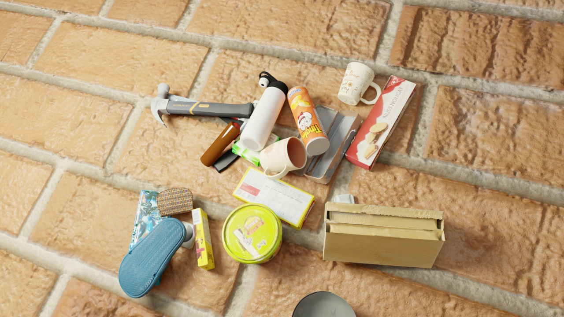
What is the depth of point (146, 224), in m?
1.042
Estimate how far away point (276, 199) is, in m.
1.029
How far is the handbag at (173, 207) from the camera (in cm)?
105.4
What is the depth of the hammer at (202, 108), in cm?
117.4
